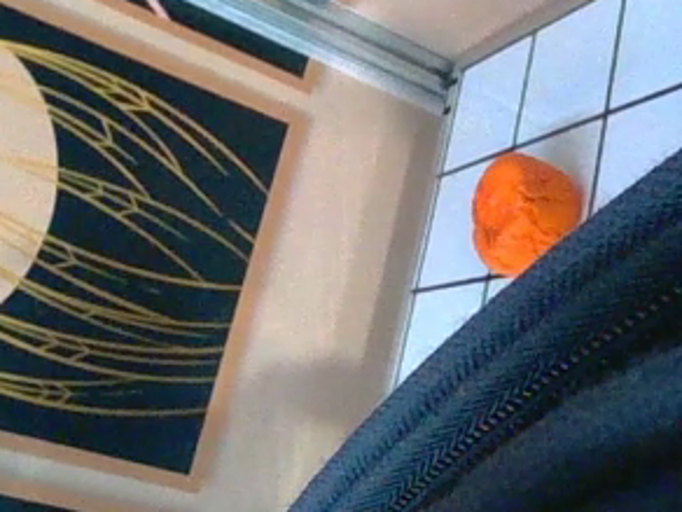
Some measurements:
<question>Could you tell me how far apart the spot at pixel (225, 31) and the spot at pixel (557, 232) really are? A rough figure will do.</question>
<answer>374 mm</answer>
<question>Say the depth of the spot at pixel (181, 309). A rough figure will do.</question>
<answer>748 mm</answer>
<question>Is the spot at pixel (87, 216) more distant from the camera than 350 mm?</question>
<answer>yes</answer>
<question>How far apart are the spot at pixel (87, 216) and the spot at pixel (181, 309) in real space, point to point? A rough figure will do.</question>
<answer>103 mm</answer>
